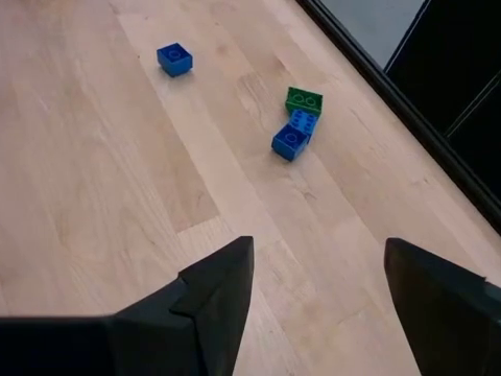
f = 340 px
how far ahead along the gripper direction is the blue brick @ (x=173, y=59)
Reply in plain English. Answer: The forward distance from the fingertips along the approach axis to the blue brick @ (x=173, y=59) is 0.359 m.
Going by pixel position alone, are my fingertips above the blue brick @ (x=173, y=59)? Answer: No.
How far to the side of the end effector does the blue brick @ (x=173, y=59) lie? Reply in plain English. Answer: To line the gripper up with the blue brick @ (x=173, y=59), it needs to move 0.161 m to the left.
